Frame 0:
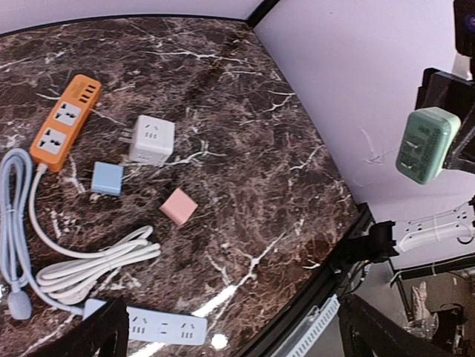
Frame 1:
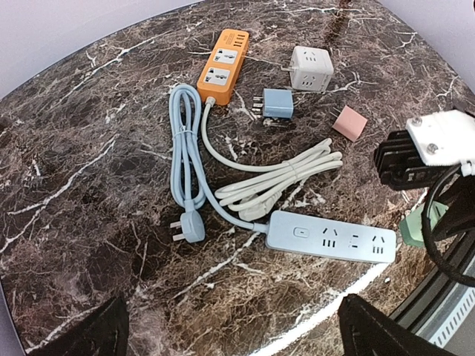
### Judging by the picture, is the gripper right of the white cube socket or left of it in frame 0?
right

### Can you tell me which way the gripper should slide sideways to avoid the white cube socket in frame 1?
left

